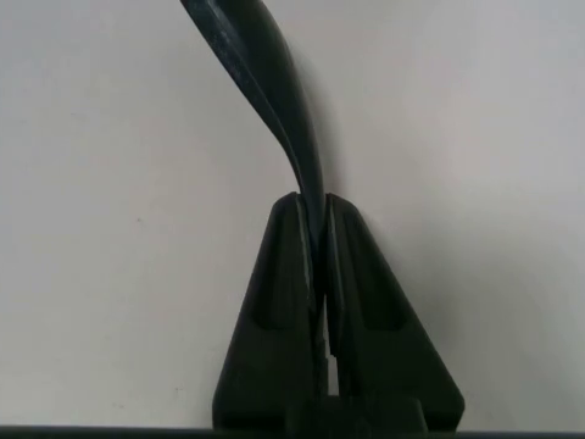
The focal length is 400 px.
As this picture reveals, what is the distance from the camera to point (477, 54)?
137 millimetres

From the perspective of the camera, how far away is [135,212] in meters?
0.120

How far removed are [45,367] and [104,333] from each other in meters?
0.019

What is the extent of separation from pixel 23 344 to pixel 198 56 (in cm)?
10.3

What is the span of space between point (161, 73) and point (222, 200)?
0.046m

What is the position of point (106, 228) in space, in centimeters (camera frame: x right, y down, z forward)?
(-5.7, 0.3, 11.9)

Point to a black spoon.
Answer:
(260, 73)

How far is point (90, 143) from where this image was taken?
0.399ft

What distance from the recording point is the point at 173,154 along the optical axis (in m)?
0.124

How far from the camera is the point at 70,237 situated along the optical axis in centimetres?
11.8

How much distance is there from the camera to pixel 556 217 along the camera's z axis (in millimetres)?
131

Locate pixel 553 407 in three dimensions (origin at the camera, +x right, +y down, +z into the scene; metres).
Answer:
(0.081, 0.059, 0.124)

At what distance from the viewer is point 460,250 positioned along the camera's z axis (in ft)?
0.418

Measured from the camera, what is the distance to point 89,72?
125 millimetres

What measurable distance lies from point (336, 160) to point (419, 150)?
2.8cm
